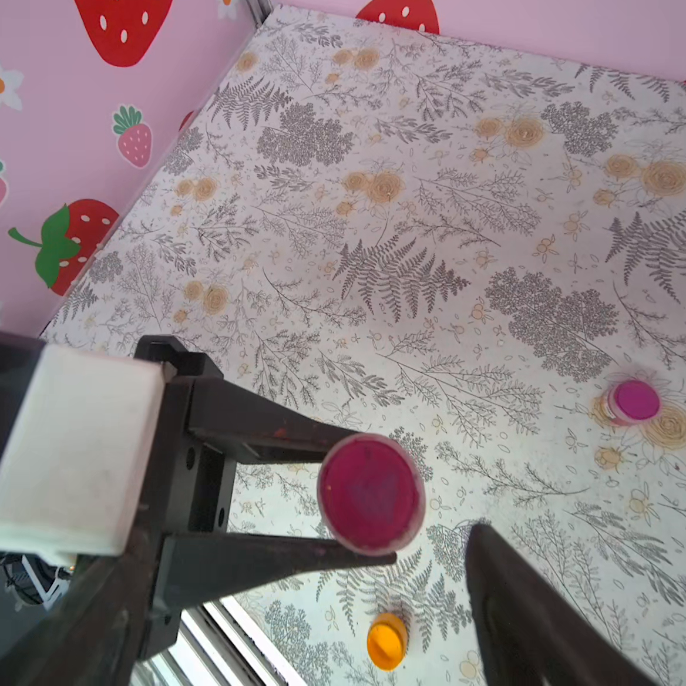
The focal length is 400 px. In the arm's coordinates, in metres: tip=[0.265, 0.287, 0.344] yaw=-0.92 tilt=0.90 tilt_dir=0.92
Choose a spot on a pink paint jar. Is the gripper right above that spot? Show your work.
Pink paint jar: pixel (631, 403)
Going straight down, the gripper lands at: (333, 543)
Gap right in the picture ≈ 0.188 m
Gap up in the picture ≈ 0.085 m
Picture right, in the arm's axes = (cos(yaw), sin(yaw)) = (cos(-0.92), sin(-0.92)) = (0.606, -0.796)
Picture up, in the arm's axes = (-sin(yaw), cos(yaw)) = (0.796, 0.606)
Move = gap right × picture right + gap up × picture up = 0.188 × (0.606, -0.796) + 0.085 × (0.796, 0.606) = (0.182, -0.098) m
New position = tip + move = (0.265, 0.287) + (0.182, -0.098) = (0.447, 0.189) m
Length of the move = √(0.182² + (-0.098)²) = 0.207 m
Lined up (within 0.02 m)? 0.207 ≥ 0.02, so no
